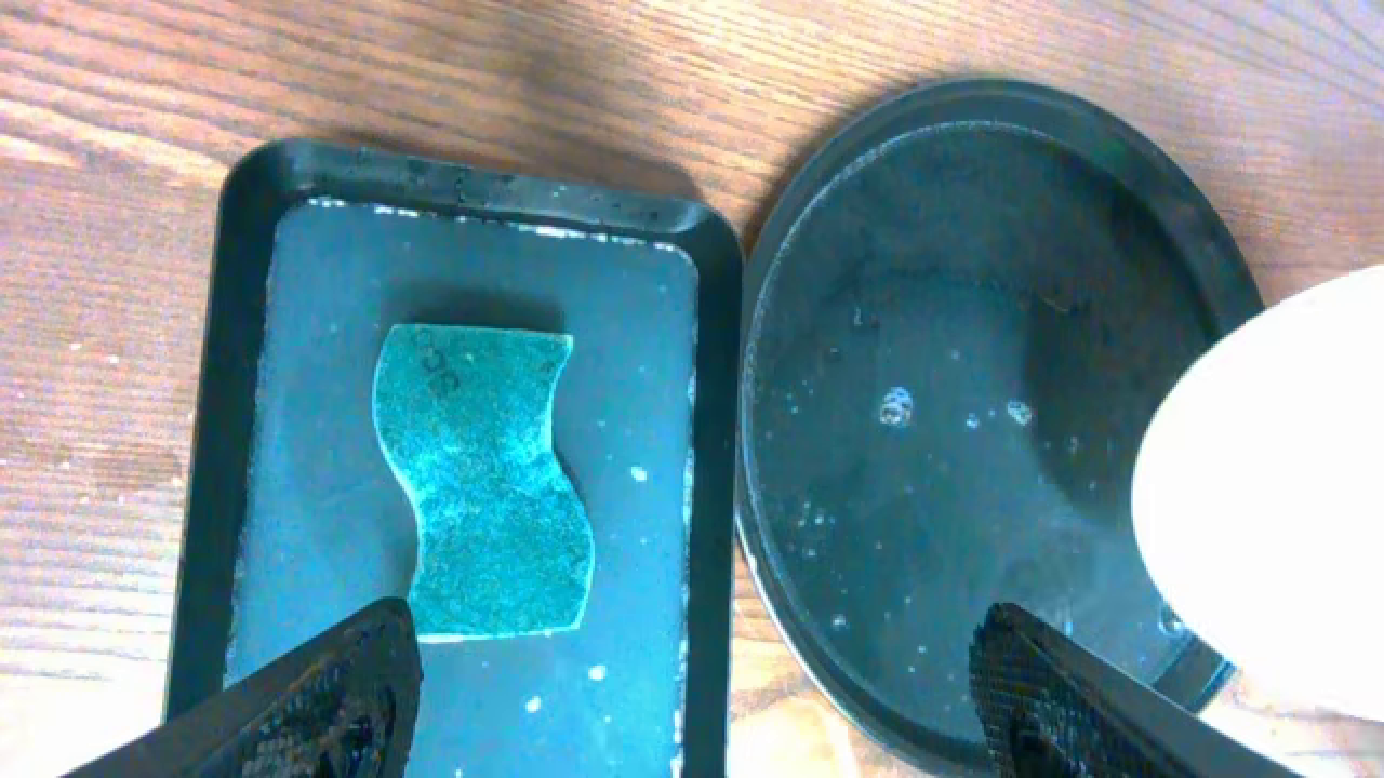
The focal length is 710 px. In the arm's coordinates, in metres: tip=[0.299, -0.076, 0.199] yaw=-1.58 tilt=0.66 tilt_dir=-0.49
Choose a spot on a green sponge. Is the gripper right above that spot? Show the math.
Green sponge: at (481, 515)
Spot straight below the gripper: (528, 532)
Error right in the picture ≈ -0.018 m
Error up in the picture ≈ 0.007 m
Picture right, in the arm's axes = (cos(yaw), sin(yaw)) = (cos(-1.58), sin(-1.58)) = (-0.009, -1.000)
Picture up, in the arm's axes = (-sin(yaw), cos(yaw)) = (1.000, -0.009)
Move = error right × picture right + error up × picture up = -0.018 × (-0.009, -1.000) + 0.007 × (1.000, -0.009) = (0.007, 0.018) m
Target = tip + move = (0.299, -0.076) + (0.007, 0.018) = (0.306, -0.058) m
Length of the move = √(0.007² + 0.018²) = 0.019 m
Lined up (within 0.02 m)? 0.019 < 0.02, so yes
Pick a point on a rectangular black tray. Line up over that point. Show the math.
Rectangular black tray: at (628, 390)
Spot straight below the gripper: (528, 532)
Error right in the picture ≈ 0.042 m
Error up in the picture ≈ 0.059 m
Picture right, in the arm's axes = (cos(yaw), sin(yaw)) = (cos(-1.58), sin(-1.58)) = (-0.009, -1.000)
Picture up, in the arm's axes = (-sin(yaw), cos(yaw)) = (1.000, -0.009)
Move = error right × picture right + error up × picture up = 0.042 × (-0.009, -1.000) + 0.059 × (1.000, -0.009) = (0.059, -0.043) m
Target = tip + move = (0.299, -0.076) + (0.059, -0.043) = (0.358, -0.119) m
Length of the move = √(0.059² + (-0.043)²) = 0.073 m
Lined up before the move (within 0.02 m)? 0.073 ≥ 0.02, so no
